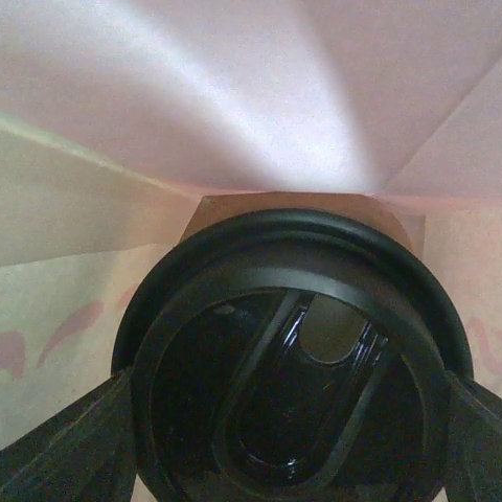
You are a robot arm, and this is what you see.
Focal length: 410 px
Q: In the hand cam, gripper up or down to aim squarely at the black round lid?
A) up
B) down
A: A)
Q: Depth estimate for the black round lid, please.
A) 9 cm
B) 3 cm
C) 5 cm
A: A)
